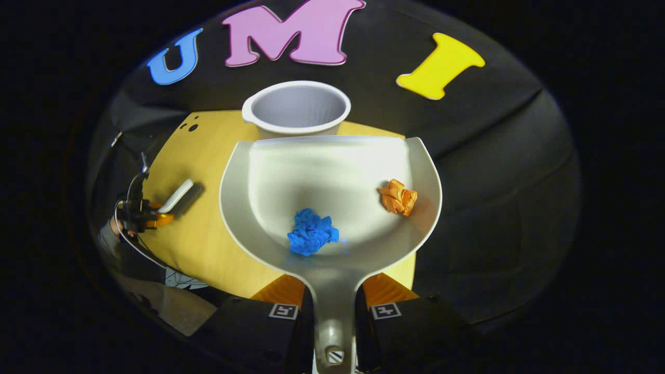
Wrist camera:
The surface at (372,189) lies at roughly 170 mm from the camera.
Measured in 3D, the distance from the surface at (462,201) to the surface at (253,105) is 803 mm.
The camera sees the surface at (462,201) at a depth of 543 mm.
